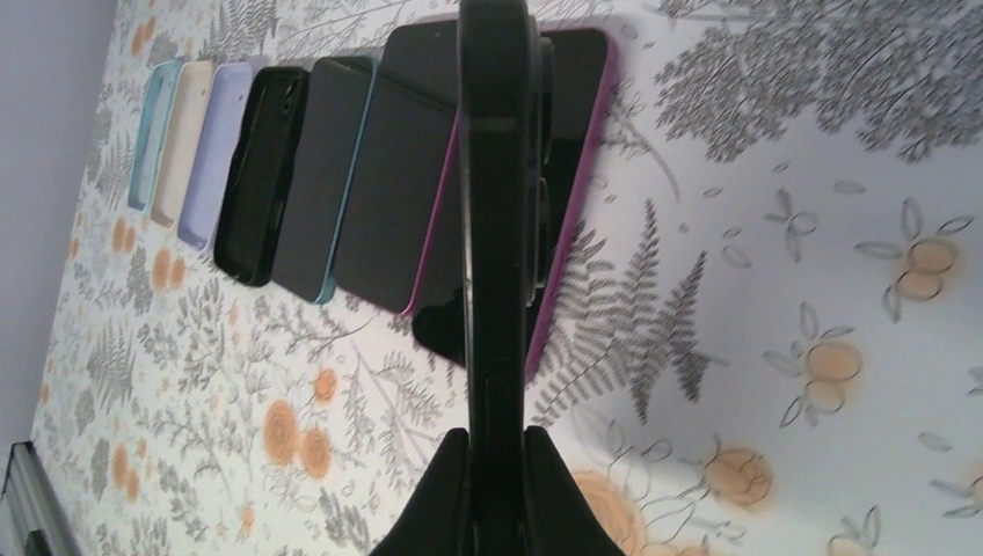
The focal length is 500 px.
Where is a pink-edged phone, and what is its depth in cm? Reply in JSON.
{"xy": [584, 55], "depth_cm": 19.3}
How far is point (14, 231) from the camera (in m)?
0.681
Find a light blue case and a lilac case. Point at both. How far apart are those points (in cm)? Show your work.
Light blue case: at (161, 83), depth ≈ 51.1 cm
Lilac case: at (233, 75), depth ≈ 40.6 cm
Difference in the image plane ≈ 13.5 cm
Depth difference = 51.1 − 40.6 = 10.5 cm
Straight-line distance = √(difference in the image plane² + depth difference²) = √(13.5² + 10.5²) = 17.1 cm
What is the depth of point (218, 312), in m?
0.382
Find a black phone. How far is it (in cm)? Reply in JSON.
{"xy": [400, 173], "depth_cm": 25.5}
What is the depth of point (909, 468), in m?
0.129
